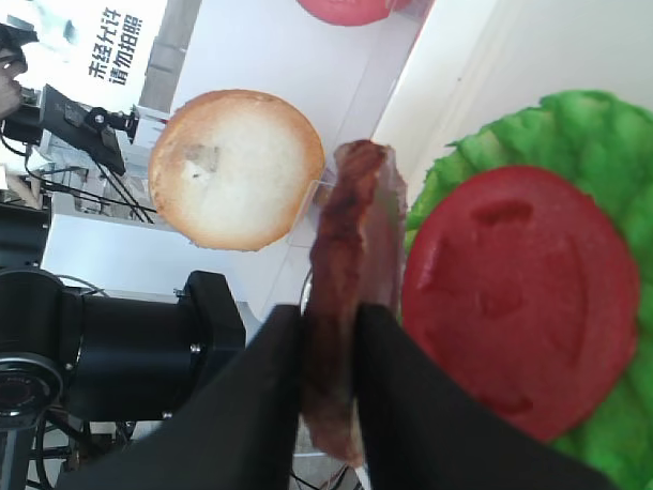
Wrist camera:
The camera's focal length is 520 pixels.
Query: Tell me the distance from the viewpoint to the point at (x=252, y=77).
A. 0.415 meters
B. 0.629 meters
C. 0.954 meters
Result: A
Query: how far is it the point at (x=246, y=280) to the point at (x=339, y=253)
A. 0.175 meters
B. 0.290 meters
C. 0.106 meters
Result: B
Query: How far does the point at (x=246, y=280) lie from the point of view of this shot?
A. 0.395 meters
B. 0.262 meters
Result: A
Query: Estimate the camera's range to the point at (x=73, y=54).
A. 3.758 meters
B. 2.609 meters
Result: B
